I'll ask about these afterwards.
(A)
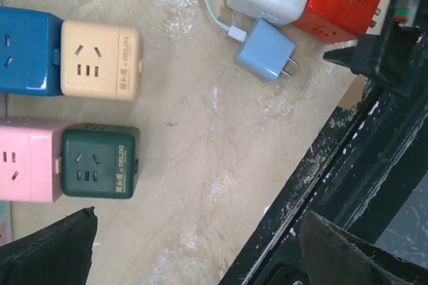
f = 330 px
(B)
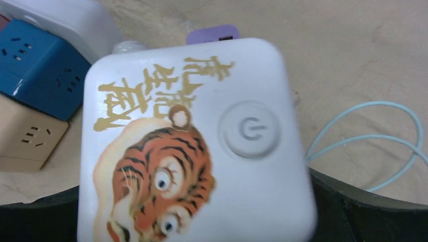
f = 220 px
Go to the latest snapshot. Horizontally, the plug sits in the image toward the left.
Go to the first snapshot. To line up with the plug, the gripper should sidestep left.
